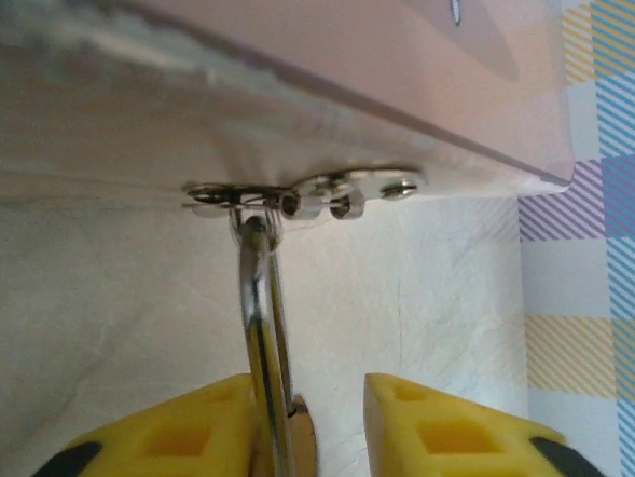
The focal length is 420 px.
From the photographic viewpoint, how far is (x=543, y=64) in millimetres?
104

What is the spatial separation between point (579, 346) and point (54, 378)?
21.27 inches

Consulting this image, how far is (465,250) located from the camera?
315 millimetres

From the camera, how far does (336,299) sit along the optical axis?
180 mm

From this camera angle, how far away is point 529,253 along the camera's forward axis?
0.515 metres

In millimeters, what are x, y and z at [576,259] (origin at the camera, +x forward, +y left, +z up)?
(487, -296, -24)

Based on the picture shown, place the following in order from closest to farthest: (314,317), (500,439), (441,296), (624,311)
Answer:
(500,439)
(314,317)
(441,296)
(624,311)

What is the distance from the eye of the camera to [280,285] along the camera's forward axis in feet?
0.496

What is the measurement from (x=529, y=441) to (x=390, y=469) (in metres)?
0.021

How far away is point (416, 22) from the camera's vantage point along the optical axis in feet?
0.150

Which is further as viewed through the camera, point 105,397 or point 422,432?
point 105,397

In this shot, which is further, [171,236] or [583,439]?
[583,439]

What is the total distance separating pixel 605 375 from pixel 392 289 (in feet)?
1.303

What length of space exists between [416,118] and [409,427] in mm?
48

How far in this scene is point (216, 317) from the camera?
128 millimetres

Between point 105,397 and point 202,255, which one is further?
point 202,255

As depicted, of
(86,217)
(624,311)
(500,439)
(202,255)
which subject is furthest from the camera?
(624,311)

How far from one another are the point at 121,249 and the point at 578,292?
1.702 feet

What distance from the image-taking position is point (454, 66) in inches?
2.13

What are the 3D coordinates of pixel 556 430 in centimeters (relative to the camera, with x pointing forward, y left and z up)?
(50.1, -28.1, -22.5)

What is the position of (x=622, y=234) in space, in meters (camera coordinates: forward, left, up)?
(0.461, -0.331, 0.004)

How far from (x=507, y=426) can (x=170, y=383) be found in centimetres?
8.5

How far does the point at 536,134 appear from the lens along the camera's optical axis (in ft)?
0.308
